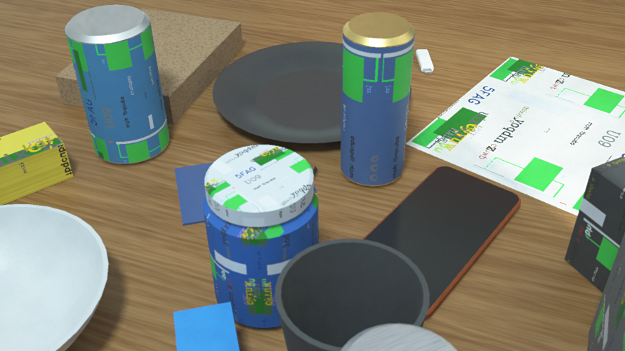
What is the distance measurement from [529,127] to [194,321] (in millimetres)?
378

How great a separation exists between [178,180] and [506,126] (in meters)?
0.303

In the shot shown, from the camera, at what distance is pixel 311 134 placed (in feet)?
1.994

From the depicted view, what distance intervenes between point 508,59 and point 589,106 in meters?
0.112

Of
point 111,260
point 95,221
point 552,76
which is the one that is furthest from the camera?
point 552,76

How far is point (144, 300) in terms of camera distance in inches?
18.54

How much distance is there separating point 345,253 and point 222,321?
8.7cm

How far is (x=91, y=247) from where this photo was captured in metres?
0.465

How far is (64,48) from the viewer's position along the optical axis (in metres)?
0.771

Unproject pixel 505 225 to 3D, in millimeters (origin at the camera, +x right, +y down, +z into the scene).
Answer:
(147, 38, 524)

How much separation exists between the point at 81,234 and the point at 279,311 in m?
0.200

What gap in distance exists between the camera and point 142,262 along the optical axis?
50.0cm

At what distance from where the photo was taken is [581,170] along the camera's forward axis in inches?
22.89

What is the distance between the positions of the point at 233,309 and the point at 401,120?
198 mm

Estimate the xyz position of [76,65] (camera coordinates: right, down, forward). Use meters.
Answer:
(-0.187, -0.087, 0.543)

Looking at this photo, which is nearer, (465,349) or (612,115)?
(465,349)

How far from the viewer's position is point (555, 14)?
32.57 inches

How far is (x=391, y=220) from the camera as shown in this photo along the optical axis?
20.53 inches

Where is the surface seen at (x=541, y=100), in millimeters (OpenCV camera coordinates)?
(224, -73, 671)

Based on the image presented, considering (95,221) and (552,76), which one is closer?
(95,221)

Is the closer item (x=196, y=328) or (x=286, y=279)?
(x=286, y=279)

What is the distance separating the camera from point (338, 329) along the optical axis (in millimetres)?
405

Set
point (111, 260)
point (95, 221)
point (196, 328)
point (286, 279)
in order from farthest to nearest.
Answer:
point (95, 221)
point (111, 260)
point (196, 328)
point (286, 279)
